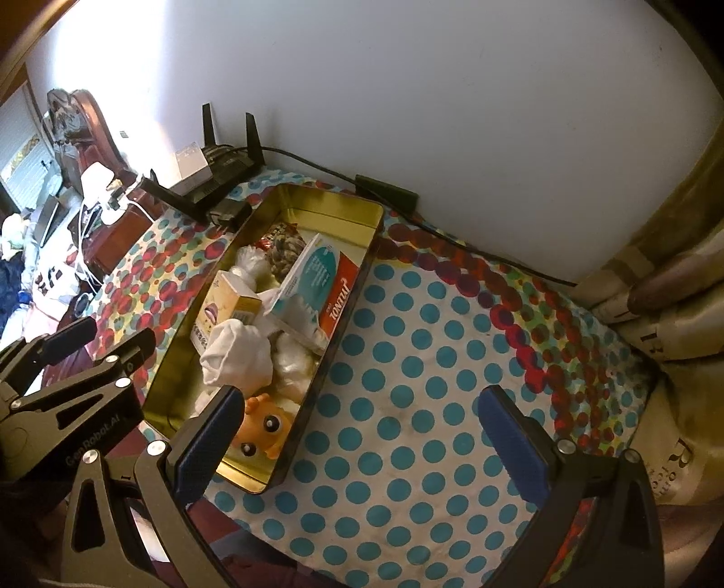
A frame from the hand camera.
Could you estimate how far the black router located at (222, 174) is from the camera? 38 centimetres
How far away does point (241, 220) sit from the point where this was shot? 36 centimetres
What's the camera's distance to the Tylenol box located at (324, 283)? 27 centimetres
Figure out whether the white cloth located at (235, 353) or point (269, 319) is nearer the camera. the white cloth located at (235, 353)
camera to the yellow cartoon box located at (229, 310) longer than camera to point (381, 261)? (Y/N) N
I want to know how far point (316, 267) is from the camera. 27 centimetres
